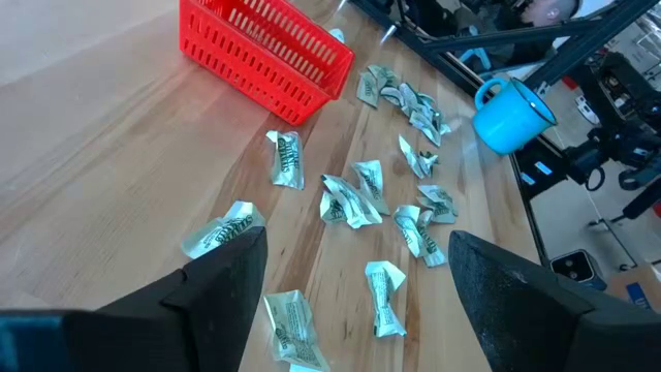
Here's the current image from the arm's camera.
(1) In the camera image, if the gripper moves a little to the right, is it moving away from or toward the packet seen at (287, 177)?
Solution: Away from
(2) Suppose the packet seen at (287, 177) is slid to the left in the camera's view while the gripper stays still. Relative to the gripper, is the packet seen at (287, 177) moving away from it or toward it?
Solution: Away from it
